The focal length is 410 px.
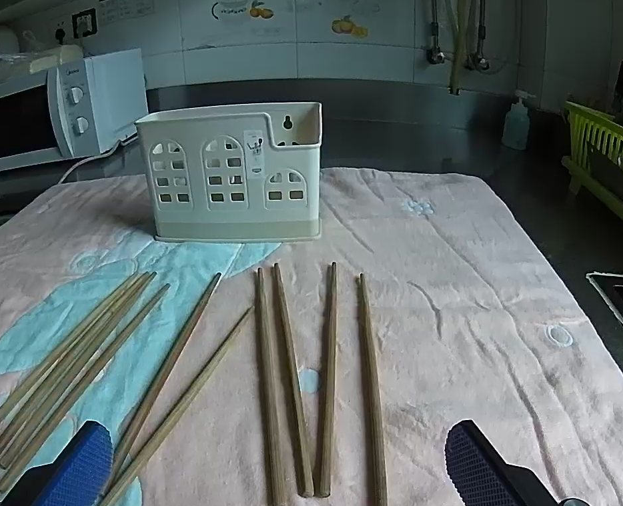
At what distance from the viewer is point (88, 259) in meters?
0.42

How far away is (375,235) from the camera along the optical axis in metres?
0.47

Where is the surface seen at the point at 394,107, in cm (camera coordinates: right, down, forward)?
(24.4, -42.5, 112.8)

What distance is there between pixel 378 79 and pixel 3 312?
1080mm

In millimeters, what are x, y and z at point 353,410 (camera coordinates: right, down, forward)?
(29, 102, 254)

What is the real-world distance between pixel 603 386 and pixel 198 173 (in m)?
0.43

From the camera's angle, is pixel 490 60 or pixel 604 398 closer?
pixel 604 398

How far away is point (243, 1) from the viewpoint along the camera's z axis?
996 mm

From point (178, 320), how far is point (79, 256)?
198mm

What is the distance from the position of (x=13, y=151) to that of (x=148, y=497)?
103.5cm

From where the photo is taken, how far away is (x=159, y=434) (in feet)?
0.74

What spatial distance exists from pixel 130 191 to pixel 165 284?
31.5cm

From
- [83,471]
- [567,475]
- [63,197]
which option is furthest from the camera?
[63,197]

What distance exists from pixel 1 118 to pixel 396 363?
3.584 ft

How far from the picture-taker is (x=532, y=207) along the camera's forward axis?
623 millimetres

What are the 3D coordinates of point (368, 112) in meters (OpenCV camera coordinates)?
(0.169, -0.410, 1.138)

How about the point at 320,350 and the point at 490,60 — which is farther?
the point at 490,60

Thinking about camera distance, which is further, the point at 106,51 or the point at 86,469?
the point at 106,51

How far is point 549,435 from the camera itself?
0.746 feet

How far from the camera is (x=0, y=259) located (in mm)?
431

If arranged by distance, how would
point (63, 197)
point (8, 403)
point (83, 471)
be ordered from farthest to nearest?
point (63, 197) > point (8, 403) > point (83, 471)

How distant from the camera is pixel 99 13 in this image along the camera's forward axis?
982 mm

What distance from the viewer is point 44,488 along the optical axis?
2.48 inches
